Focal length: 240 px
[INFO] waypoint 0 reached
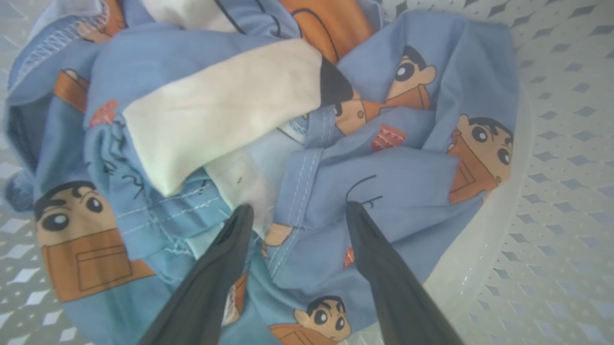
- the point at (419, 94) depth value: 11.9 cm
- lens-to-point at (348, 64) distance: 12.0 cm
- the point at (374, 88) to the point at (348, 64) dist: 1.8 cm
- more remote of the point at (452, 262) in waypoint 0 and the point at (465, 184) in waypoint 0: the point at (452, 262) in waypoint 0
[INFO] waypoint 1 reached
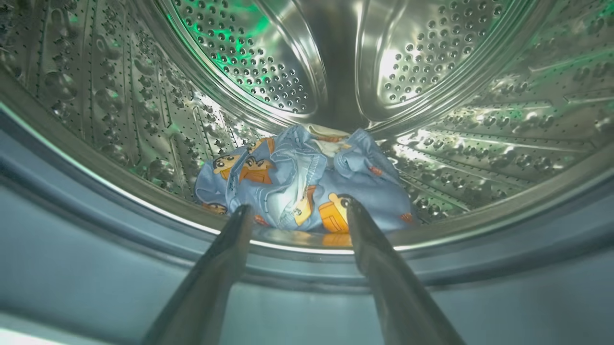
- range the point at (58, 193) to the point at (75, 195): 0.8 cm
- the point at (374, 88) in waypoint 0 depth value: 12.2 cm
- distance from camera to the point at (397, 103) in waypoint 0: 12.1 cm
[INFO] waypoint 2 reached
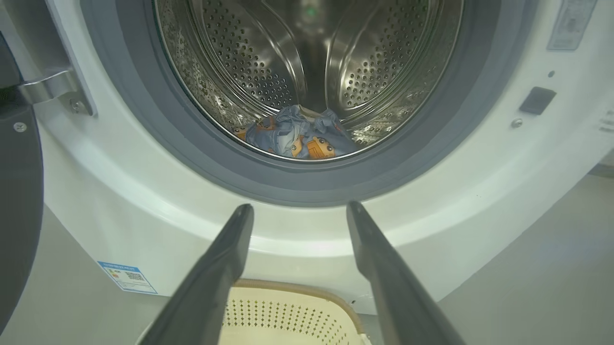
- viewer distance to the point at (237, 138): 31.2 cm
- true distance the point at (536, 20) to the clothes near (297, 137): 28.0 cm
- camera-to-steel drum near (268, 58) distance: 47.1 cm
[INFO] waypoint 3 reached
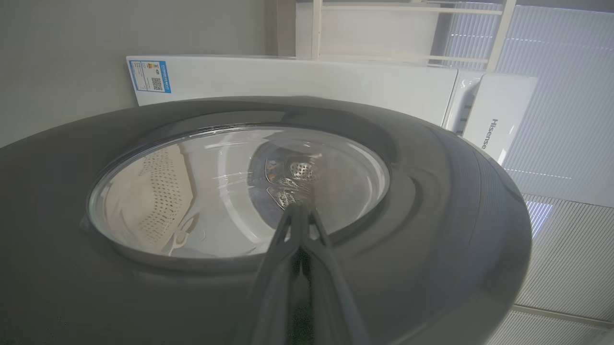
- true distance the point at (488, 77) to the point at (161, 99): 63.5 cm
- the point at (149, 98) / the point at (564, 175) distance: 169.7 cm
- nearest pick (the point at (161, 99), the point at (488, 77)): the point at (488, 77)
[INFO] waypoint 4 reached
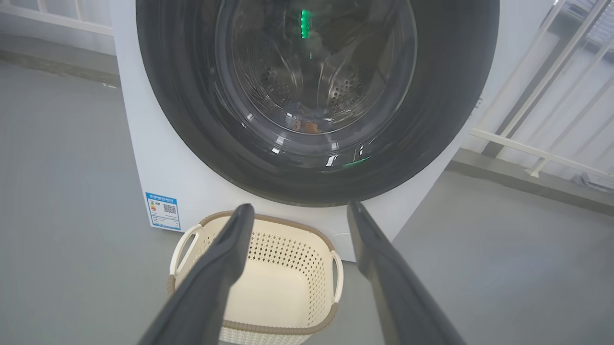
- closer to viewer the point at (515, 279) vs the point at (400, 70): the point at (400, 70)
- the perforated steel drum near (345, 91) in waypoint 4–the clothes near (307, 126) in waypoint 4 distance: 8.8 cm
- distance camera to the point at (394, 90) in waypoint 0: 12.0 cm
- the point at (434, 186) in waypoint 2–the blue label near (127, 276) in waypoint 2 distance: 48.0 cm
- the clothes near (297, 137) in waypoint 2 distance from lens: 36.3 cm
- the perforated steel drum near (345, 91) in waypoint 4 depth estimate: 38.3 cm
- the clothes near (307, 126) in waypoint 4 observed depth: 41.7 cm
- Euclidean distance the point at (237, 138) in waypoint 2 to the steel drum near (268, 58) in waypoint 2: 24.3 cm
